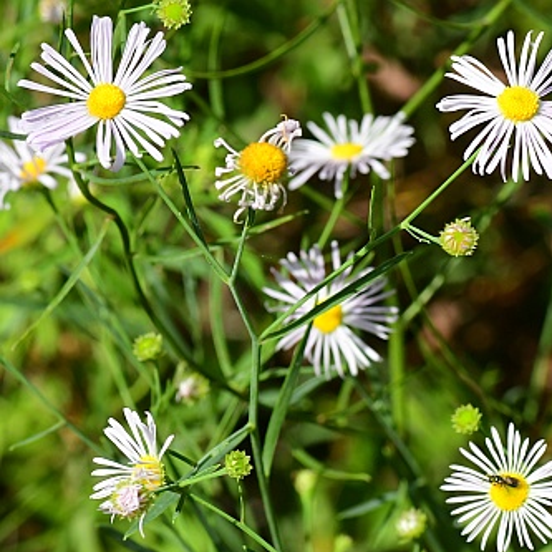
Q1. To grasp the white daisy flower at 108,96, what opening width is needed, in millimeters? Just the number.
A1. 23

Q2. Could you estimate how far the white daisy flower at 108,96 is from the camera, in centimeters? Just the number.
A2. 22.5

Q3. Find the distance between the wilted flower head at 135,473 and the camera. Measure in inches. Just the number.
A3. 8.6

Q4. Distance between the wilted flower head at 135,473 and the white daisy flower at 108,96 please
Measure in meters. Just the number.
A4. 0.051

